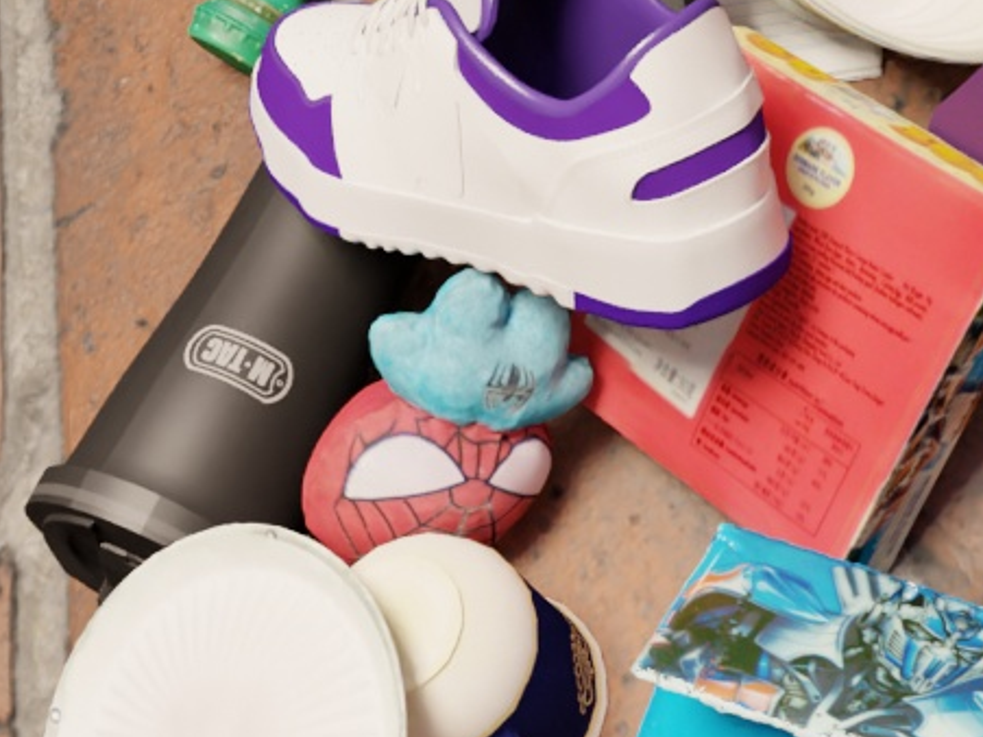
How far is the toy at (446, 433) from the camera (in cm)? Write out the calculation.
Edge pixels: (484, 271), (347, 562)
True size across the line of sight ≈ 11.6 cm
Size in pixels = √((484 - 347)² + (562 - 271)²) = 322 px
Focal length ≈ 2000 px
Distance = focal length · true size / size in pixels = 2000 · 11.6 / 322 = 72.0 cm
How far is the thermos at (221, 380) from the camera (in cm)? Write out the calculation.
Edge pixels: (352, 242), (102, 594)
True size across the line of sight ≈ 16.8 cm
Size in pixels = √((352 - 102)² + (594 - 242)²) = 432 px
Distance = focal length · true size / size in pixels = 2000 · 16.8 / 432 = 77.8 cm
